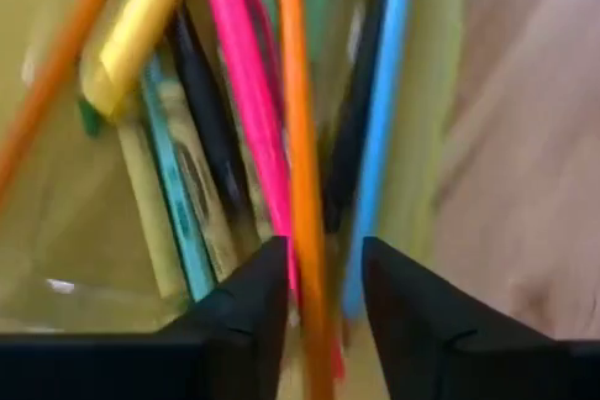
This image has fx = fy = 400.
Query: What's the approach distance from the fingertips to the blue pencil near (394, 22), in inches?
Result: 1.5 in from the fingertips.
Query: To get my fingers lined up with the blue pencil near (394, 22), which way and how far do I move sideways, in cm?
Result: About 2.1 cm to the right.
